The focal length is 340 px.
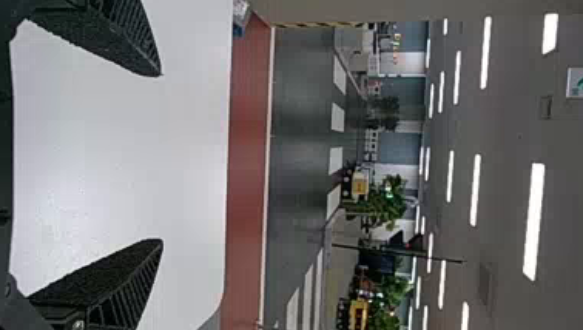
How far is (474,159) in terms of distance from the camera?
6.573 meters

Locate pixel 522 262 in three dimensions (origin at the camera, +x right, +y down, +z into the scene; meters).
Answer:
(2.762, 1.174, 3.995)

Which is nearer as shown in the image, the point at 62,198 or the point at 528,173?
the point at 62,198

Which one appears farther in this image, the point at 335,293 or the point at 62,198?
the point at 335,293

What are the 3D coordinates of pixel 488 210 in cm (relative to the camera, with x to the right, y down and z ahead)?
(324.1, 75.0, 549.1)

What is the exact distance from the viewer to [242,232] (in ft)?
9.291

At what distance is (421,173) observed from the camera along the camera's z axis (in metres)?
12.187

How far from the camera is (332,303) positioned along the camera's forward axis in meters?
7.911

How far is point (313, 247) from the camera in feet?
19.421

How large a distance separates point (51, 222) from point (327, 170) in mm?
6541

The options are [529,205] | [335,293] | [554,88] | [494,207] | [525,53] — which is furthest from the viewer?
[335,293]

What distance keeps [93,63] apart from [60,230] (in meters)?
0.164

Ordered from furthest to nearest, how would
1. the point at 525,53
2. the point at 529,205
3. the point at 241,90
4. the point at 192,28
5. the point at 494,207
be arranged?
the point at 494,207
the point at 525,53
the point at 529,205
the point at 241,90
the point at 192,28

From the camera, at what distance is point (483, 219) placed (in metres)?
5.718

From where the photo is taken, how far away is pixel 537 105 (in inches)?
148.97

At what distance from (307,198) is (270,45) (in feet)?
8.727

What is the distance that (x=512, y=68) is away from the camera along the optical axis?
4668 millimetres

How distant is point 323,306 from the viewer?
6927 mm

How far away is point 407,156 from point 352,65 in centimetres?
518.3

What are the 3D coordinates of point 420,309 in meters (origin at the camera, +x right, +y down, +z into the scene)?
(4.138, 4.635, 10.806)

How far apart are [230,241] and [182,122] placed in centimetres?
225.1

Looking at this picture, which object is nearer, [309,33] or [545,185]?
[545,185]

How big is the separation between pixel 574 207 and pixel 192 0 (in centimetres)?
368.4
